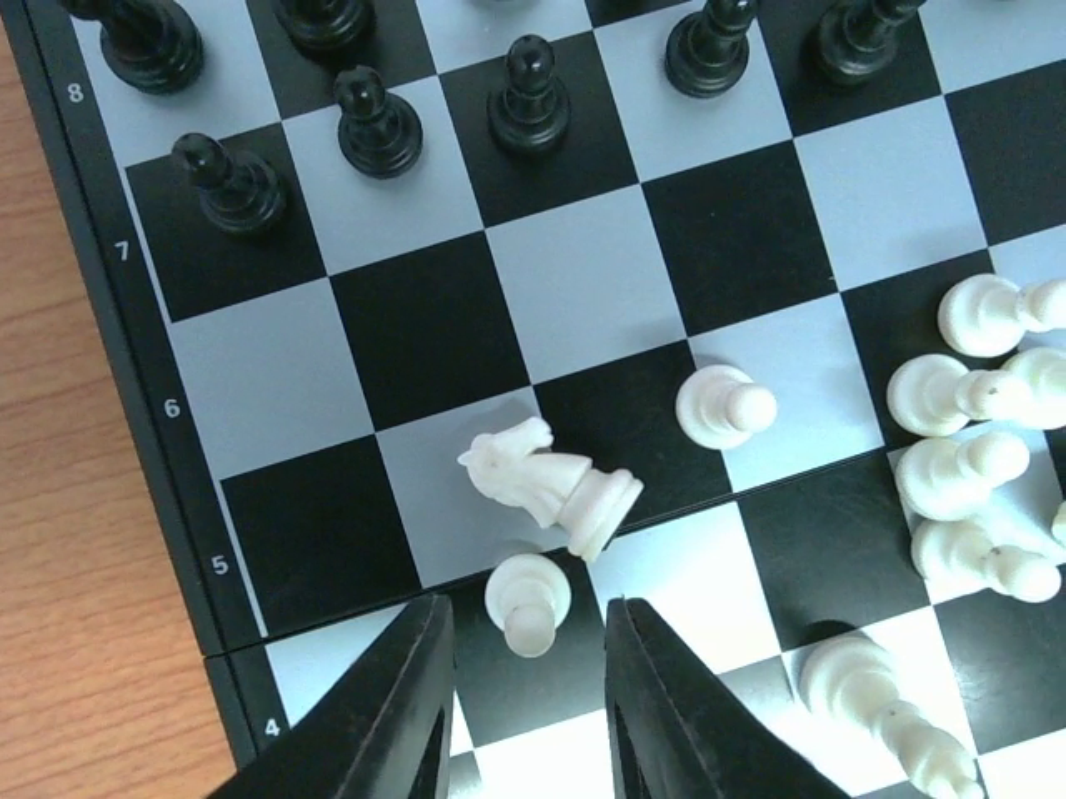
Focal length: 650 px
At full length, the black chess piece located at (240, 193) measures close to 2.3 cm.
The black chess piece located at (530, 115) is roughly 1.4 cm across.
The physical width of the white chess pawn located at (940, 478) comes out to 2.1 cm.
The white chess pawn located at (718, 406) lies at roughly 11.4 cm from the camera.
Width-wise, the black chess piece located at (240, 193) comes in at 1.3 cm.
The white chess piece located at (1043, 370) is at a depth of 11.9 cm.
